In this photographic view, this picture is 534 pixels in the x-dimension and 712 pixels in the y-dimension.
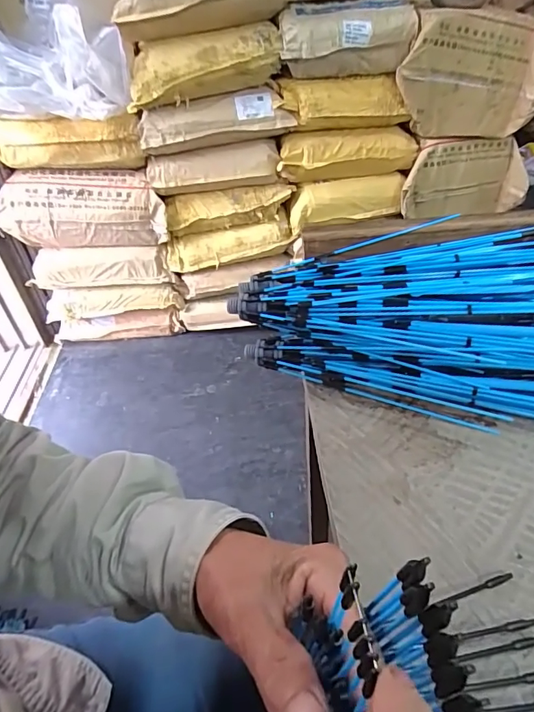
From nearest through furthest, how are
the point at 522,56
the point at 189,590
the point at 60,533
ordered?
the point at 189,590
the point at 60,533
the point at 522,56

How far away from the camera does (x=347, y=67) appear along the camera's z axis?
3.634 ft

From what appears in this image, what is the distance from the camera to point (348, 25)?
3.376 feet

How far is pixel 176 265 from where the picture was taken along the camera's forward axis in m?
1.44

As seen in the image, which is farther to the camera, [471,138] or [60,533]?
[471,138]

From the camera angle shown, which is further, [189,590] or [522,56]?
[522,56]

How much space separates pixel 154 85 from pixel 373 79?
1.935 ft

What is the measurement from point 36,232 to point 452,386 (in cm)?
127.7

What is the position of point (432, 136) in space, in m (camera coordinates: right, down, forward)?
(0.490, -0.650, 1.211)

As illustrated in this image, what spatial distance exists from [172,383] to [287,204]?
67.0 cm

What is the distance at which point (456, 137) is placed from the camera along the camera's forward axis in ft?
3.94

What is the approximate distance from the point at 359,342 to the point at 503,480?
153mm

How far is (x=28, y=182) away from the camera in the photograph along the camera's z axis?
48.79 inches

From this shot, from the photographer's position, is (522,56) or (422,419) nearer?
(422,419)

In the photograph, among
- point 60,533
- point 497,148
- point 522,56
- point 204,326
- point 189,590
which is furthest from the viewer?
point 204,326

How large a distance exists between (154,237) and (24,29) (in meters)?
0.65

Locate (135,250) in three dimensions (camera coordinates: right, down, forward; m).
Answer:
(-0.403, -0.336, 1.402)

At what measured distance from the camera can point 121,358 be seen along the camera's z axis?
1.55 metres

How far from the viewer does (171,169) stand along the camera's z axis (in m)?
1.25

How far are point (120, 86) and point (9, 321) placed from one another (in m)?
0.82

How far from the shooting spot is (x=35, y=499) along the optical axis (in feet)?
0.99

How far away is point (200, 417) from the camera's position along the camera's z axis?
54.13 inches

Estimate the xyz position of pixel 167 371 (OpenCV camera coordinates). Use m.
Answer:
(-0.314, 0.040, 1.495)
